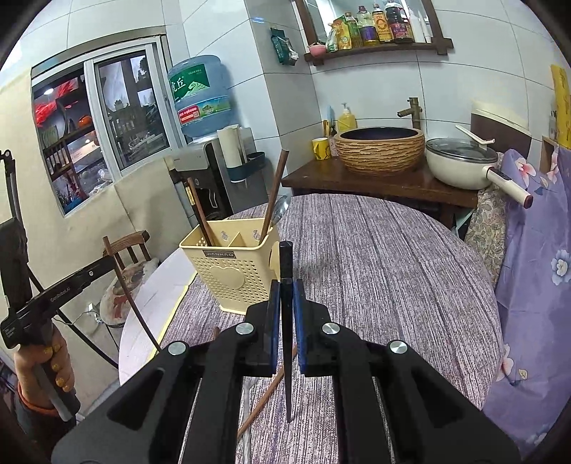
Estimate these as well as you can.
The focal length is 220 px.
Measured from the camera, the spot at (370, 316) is 30.4 centimeters away.
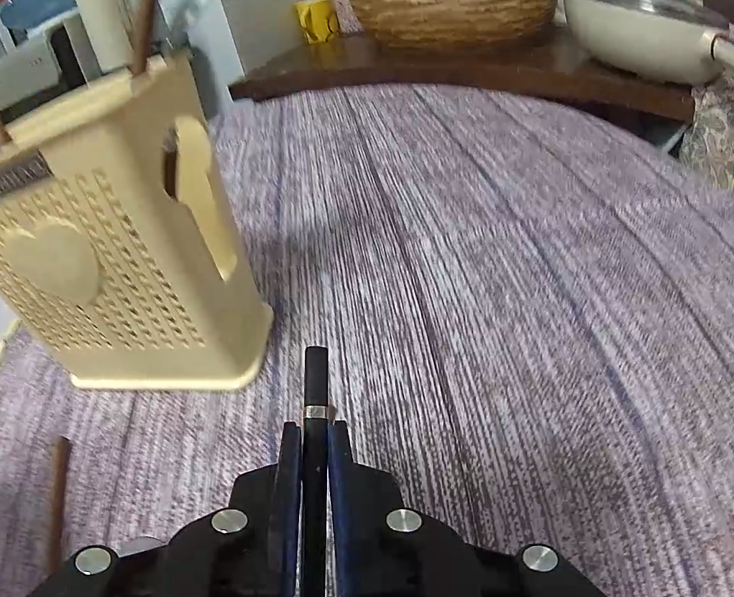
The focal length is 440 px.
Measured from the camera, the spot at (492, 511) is 15.7 centimeters away.
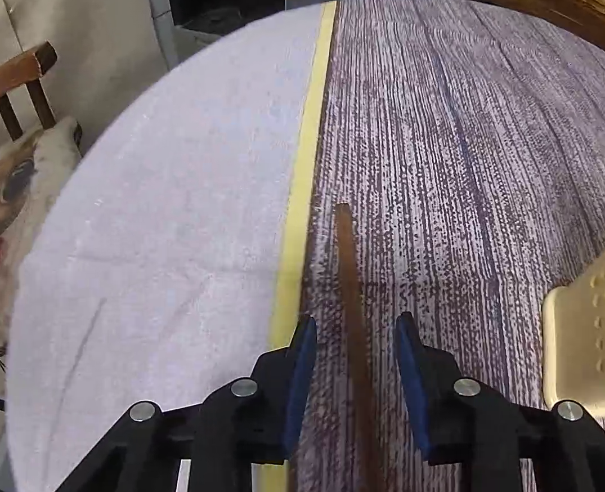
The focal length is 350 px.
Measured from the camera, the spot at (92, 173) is 18.8 centimeters away.
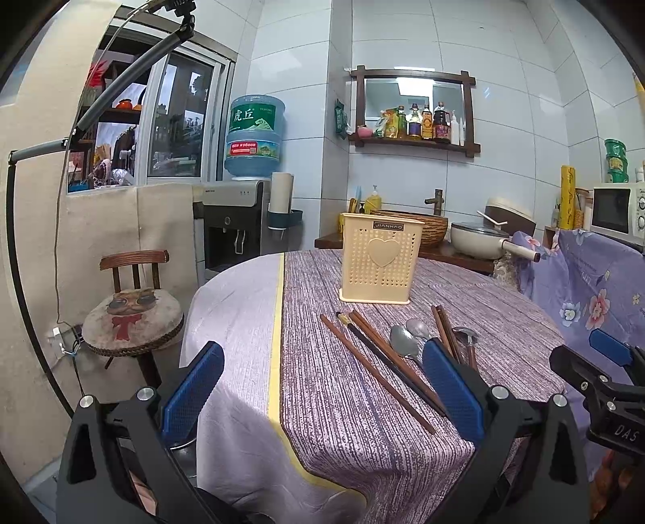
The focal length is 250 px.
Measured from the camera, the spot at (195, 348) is 27.7 centimeters away.
